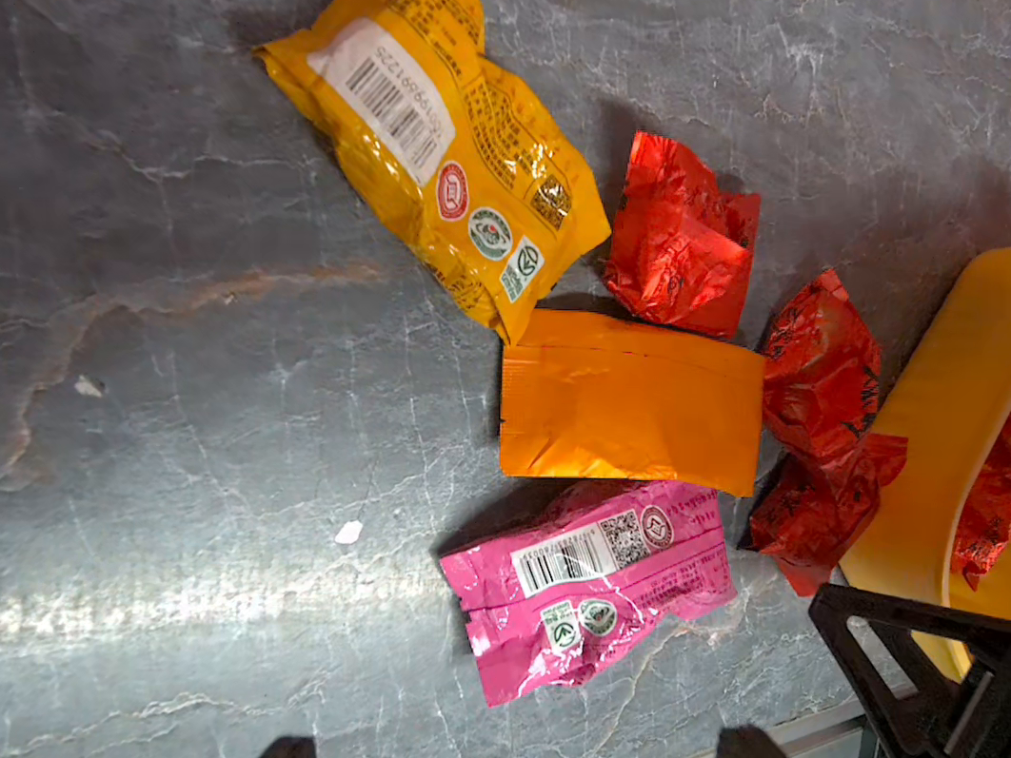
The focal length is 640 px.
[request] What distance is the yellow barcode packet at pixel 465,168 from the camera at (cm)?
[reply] 18.1 centimetres
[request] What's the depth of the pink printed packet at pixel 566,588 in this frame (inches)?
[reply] 8.6 inches
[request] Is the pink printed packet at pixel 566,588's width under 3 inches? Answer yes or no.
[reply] yes
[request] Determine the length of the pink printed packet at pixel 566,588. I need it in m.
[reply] 0.107 metres
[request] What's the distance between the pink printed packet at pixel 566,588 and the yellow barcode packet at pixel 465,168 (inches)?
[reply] 5.1 inches
